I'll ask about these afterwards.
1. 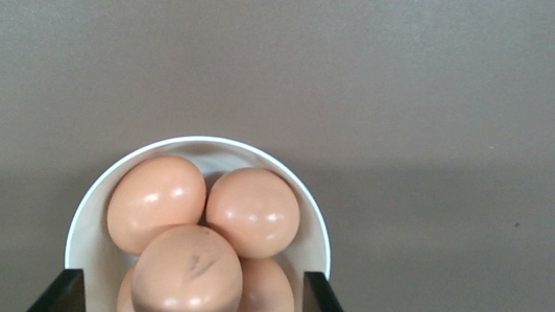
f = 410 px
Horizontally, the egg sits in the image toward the left.
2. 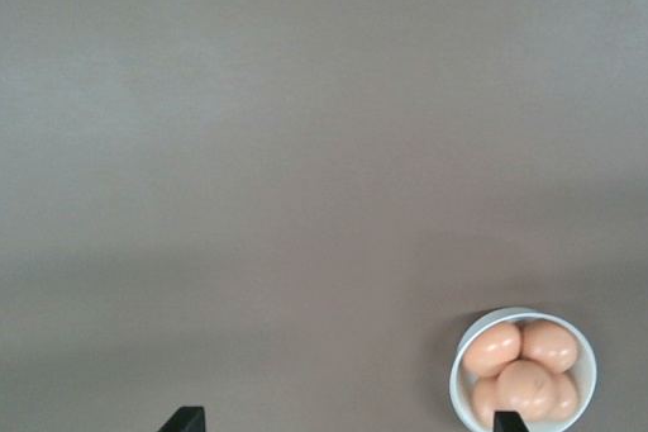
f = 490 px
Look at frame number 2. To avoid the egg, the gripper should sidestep left.
